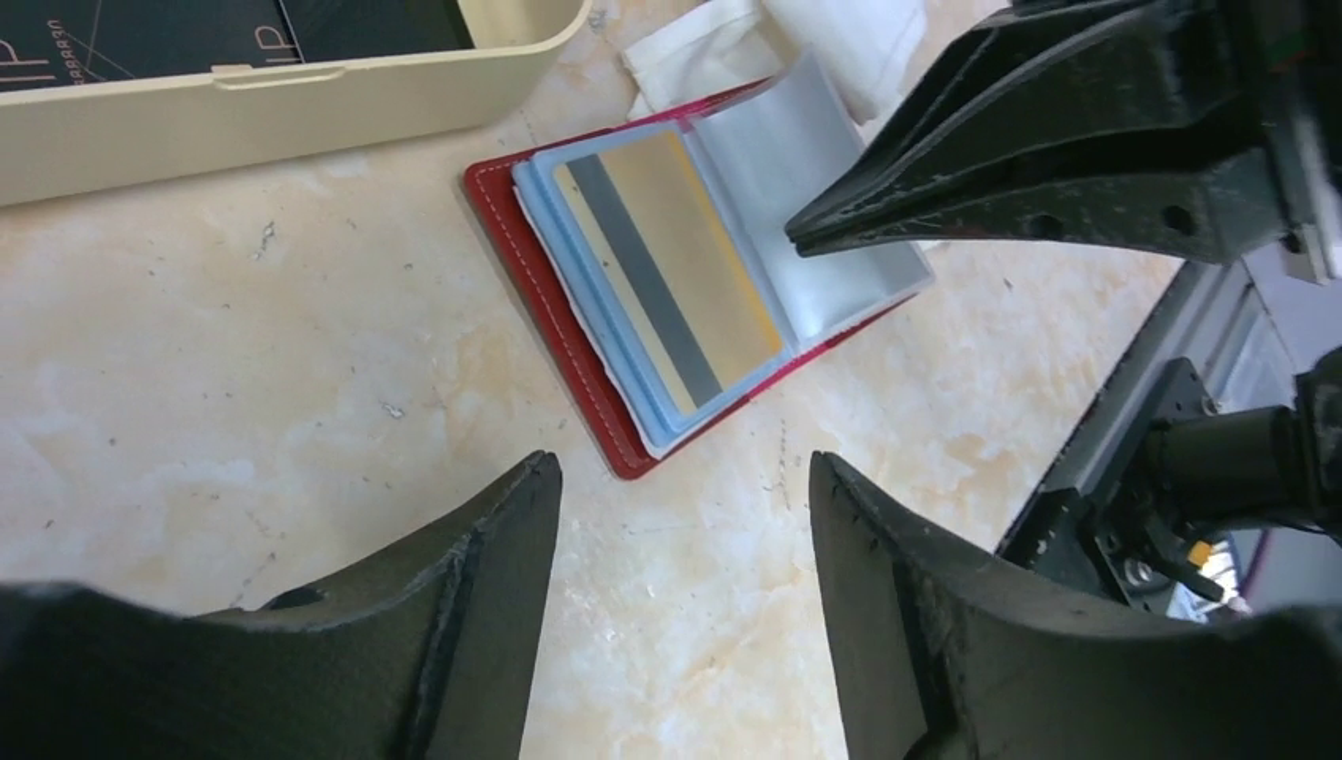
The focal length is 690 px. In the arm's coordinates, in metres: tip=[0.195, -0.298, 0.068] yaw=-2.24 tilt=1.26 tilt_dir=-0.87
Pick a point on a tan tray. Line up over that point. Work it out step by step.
Tan tray: at (100, 135)
Going straight down, the gripper lands at: (574, 504)
Gap right in the picture: about -0.116 m
Gap up in the picture: about 0.055 m
Picture right, in the arm's axes = (cos(yaw), sin(yaw)) = (cos(-2.24), sin(-2.24)) = (-0.620, -0.784)
Picture up, in the arm's axes = (-sin(yaw), cos(yaw)) = (0.784, -0.620)
Move = gap right * picture right + gap up * picture up = -0.116 * (-0.620, -0.784) + 0.055 * (0.784, -0.620) = (0.115, 0.057) m
New position = tip + move = (0.195, -0.298) + (0.115, 0.057) = (0.310, -0.241) m
Distance to move = sqrt(0.115^2 + 0.057^2) = 0.128 m
Lined up to begin with (within 0.02 m)? 0.128 >= 0.02, so no
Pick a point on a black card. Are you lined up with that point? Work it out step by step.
Black card: at (72, 40)
Going straight down, the gripper lands at: (574, 504)
Gap right in the picture: about -0.129 m
Gap up in the picture: about 0.084 m
Picture right, in the arm's axes = (cos(yaw), sin(yaw)) = (cos(-2.24), sin(-2.24)) = (-0.620, -0.784)
Picture up, in the arm's axes = (-sin(yaw), cos(yaw)) = (0.784, -0.620)
Move = gap right * picture right + gap up * picture up = -0.129 * (-0.620, -0.784) + 0.084 * (0.784, -0.620) = (0.146, 0.049) m
New position = tip + move = (0.195, -0.298) + (0.146, 0.049) = (0.341, -0.249) m
Distance to move = sqrt(0.146^2 + 0.049^2) = 0.154 m
Lined up (within 0.02 m)? 0.154 >= 0.02, so no
